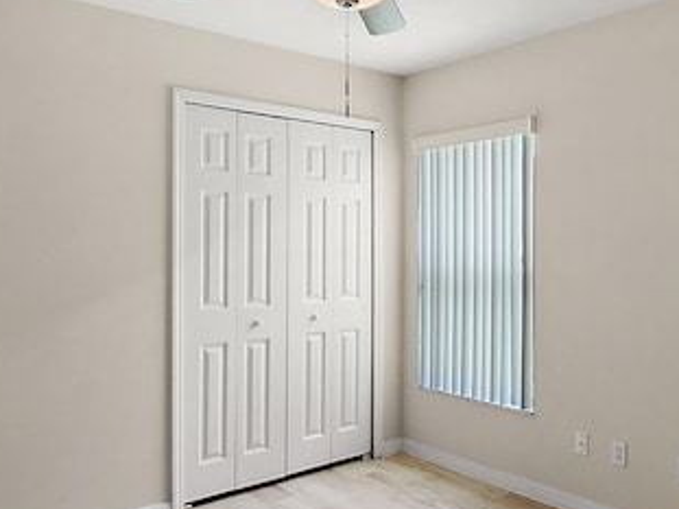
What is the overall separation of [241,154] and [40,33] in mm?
1092

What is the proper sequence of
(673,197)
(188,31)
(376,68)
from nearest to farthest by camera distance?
(673,197), (188,31), (376,68)

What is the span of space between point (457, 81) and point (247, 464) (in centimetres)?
258

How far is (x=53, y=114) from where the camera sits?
3171mm

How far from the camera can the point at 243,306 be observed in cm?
374

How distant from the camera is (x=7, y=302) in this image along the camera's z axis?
121 inches

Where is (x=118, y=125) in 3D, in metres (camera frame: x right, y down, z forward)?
(-1.07, -0.64, 3.34)

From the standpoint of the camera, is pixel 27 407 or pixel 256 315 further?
pixel 256 315

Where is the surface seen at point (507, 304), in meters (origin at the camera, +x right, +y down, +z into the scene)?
(0.98, 0.29, 3.66)

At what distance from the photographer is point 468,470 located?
3857 mm

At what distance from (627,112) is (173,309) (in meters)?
2.51

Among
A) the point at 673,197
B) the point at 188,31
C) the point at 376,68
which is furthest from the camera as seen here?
the point at 376,68

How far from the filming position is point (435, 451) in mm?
4119

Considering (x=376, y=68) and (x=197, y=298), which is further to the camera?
(x=376, y=68)

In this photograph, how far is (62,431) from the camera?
3193mm

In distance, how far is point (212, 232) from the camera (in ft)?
11.9

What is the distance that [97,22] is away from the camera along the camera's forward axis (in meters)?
3.27

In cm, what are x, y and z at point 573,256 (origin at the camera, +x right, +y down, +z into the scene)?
(124, 1, 328)

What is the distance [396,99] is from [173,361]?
7.28 ft

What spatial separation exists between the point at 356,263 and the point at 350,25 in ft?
4.94

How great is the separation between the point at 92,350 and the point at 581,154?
2.62 metres

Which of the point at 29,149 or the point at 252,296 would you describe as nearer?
the point at 29,149

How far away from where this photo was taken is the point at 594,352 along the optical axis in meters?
3.18
